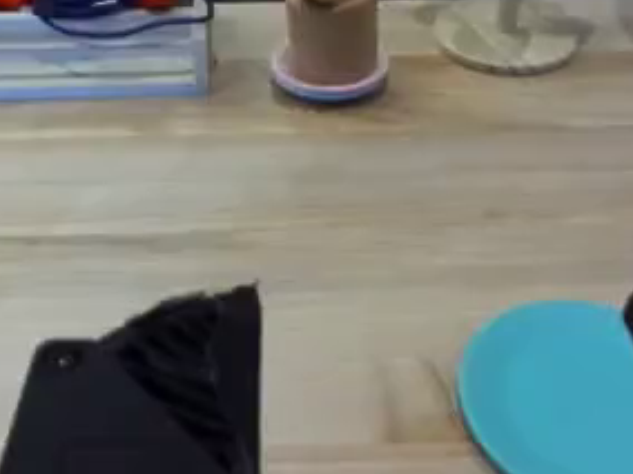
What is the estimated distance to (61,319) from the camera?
394mm

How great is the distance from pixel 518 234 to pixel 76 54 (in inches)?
12.21

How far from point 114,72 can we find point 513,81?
0.271 meters

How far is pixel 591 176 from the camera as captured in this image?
1.607 ft

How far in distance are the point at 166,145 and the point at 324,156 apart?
9.9 centimetres

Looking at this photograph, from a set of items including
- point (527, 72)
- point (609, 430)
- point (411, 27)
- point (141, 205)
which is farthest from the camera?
point (411, 27)

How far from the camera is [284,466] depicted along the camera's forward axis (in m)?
0.340

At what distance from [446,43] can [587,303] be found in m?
0.253

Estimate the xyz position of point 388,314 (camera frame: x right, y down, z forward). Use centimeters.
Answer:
(3.5, 3.9, 40.4)

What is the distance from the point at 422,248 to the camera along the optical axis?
0.440 metres

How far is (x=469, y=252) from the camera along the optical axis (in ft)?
1.439

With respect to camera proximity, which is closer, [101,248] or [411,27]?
[101,248]

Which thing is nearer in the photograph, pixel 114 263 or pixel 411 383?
pixel 411 383

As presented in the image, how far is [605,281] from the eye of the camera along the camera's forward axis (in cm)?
42.6

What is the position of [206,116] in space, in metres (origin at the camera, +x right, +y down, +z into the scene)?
(-0.072, -0.078, 0.526)

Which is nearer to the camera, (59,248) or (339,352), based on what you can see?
(339,352)

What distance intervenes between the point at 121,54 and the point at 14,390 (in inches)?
10.40

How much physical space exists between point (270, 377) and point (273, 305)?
0.145ft

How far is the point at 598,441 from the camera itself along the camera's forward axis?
0.349 metres

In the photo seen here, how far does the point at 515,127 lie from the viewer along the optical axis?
52.5cm

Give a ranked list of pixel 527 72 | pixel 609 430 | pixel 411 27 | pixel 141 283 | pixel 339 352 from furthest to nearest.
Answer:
1. pixel 411 27
2. pixel 527 72
3. pixel 141 283
4. pixel 339 352
5. pixel 609 430

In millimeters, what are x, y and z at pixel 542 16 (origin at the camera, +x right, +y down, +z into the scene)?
(167, -163, 617)

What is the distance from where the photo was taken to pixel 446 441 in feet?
1.155
